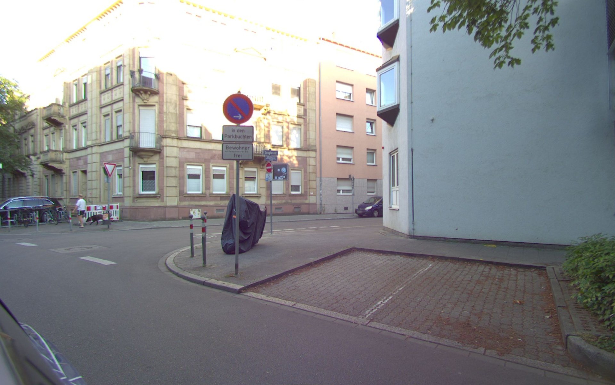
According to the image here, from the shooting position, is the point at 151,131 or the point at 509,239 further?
the point at 151,131

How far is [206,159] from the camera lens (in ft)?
70.1

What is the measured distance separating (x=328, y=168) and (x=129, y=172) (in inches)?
577

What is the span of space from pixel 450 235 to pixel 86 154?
82.9 ft

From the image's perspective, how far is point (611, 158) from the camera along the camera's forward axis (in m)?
7.36

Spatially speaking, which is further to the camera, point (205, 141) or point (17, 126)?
point (17, 126)

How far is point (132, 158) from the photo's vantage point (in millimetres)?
19901

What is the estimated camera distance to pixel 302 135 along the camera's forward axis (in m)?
25.6

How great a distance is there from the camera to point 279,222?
834 inches

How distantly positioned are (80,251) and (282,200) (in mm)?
16033

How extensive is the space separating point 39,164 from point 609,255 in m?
33.3

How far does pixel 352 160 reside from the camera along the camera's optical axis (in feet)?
93.3

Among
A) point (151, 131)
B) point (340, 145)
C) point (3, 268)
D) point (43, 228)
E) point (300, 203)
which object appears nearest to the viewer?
point (3, 268)

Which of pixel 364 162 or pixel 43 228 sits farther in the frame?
pixel 364 162

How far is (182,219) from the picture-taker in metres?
20.3

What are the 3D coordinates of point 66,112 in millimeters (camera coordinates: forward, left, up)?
(25684, 19000, 6171)

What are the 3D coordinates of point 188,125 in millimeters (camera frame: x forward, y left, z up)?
(20972, 7472, 4180)

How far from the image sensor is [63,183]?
1012 inches

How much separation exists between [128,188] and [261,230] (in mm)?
14110

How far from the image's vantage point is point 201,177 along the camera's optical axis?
2133 cm

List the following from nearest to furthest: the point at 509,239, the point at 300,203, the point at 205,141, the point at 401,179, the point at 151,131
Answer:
1. the point at 509,239
2. the point at 401,179
3. the point at 151,131
4. the point at 205,141
5. the point at 300,203

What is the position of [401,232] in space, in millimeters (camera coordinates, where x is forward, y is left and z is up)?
(10900, -3361, -1353)

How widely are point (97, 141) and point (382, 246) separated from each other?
2214cm
